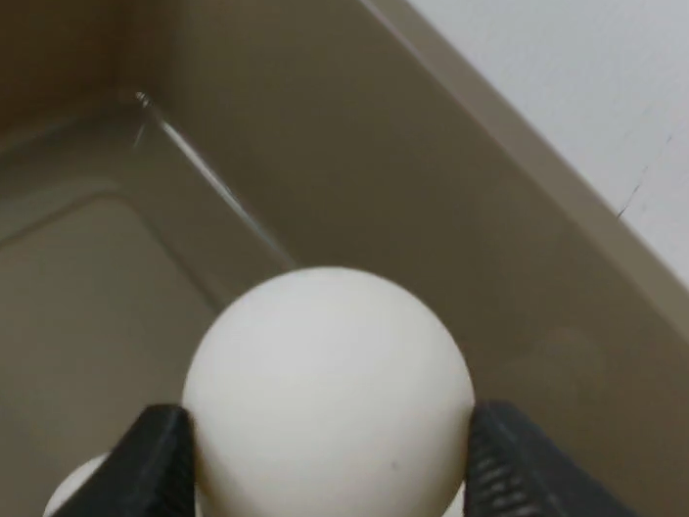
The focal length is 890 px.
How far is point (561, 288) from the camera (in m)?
0.252
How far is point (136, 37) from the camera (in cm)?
31.8
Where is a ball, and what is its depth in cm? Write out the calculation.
Location: (330, 398)
Edge pixels: (196, 443), (471, 391)
Size in the image = sqrt((471 - 196)^2 + (443 - 391)^2) = 280 px
True size ≈ 3.7 cm
Depth = focal length * true size / size in the image = 890 * 3.7 / 280 = 11.8 cm
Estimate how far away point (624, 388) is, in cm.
25.2
